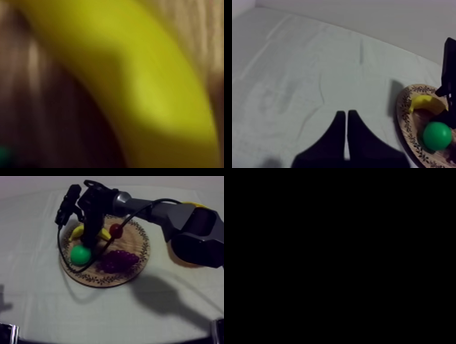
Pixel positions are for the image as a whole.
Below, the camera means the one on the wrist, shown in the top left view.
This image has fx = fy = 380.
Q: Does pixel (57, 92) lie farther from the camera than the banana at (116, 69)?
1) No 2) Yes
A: 2)
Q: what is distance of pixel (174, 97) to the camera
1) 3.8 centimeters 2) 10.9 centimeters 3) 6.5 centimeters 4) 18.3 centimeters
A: 2)
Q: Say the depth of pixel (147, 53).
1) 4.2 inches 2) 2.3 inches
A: 1)
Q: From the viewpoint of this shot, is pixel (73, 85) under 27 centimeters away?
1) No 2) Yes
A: 2)
